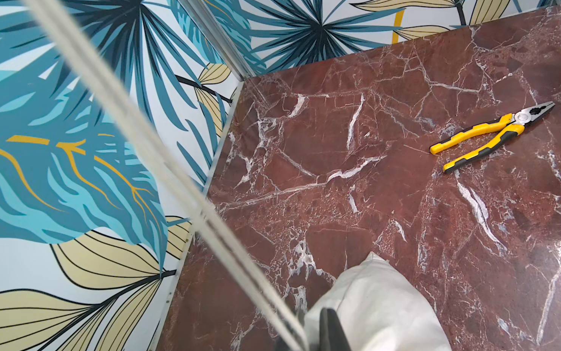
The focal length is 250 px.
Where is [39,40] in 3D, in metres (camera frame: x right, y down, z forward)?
(-0.346, -0.184, 0.415)

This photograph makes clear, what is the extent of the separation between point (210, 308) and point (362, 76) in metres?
0.527

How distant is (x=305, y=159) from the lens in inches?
20.39

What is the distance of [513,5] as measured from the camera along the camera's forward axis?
0.470m

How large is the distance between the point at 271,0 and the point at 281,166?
0.366 m

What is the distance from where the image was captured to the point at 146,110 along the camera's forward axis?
54.7 cm

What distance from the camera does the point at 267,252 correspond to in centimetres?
46.4

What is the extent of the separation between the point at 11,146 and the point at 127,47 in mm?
246

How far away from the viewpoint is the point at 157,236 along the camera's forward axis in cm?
54.6

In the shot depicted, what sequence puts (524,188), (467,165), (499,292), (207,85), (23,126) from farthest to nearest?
(207,85)
(23,126)
(467,165)
(524,188)
(499,292)

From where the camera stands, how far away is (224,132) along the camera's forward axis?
689 mm

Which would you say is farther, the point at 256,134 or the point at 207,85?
the point at 207,85

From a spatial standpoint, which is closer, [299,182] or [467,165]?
[467,165]

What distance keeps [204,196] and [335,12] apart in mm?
499

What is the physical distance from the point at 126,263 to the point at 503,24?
0.816 m

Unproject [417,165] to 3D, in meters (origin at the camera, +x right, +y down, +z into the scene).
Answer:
(0.230, -0.016, 0.401)

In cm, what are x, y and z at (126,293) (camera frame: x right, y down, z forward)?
(-27.0, 19.7, 49.0)

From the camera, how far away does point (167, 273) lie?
0.558 m

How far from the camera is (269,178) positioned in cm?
53.9

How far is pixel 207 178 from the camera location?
2.102 ft

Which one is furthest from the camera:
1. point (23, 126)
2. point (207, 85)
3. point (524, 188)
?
point (207, 85)

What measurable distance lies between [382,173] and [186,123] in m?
0.454

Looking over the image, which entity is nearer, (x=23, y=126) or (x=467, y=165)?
(x=467, y=165)
